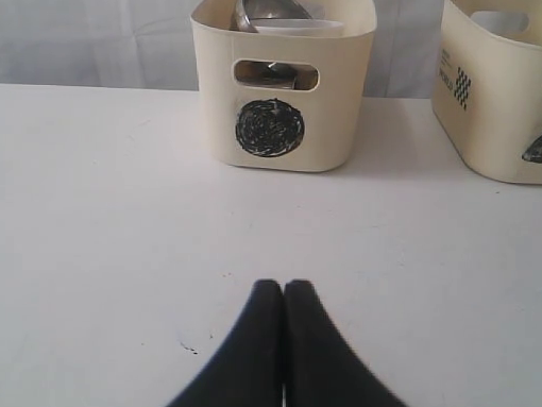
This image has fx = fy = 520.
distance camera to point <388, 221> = 47.1 centimetres
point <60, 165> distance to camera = 53.7 centimetres
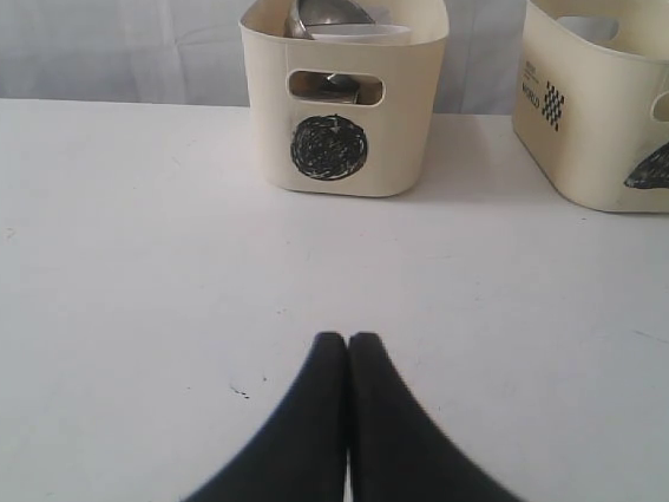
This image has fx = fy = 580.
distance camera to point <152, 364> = 39.1 centimetres
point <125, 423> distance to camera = 35.1 centimetres
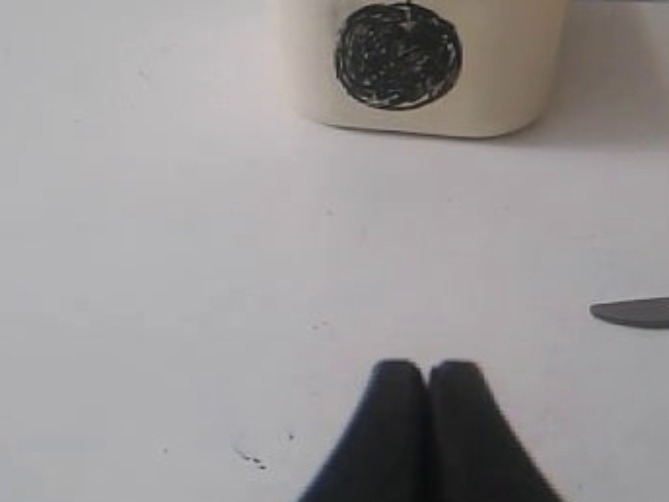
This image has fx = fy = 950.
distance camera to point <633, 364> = 41.5 centimetres
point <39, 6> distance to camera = 77.9 centimetres
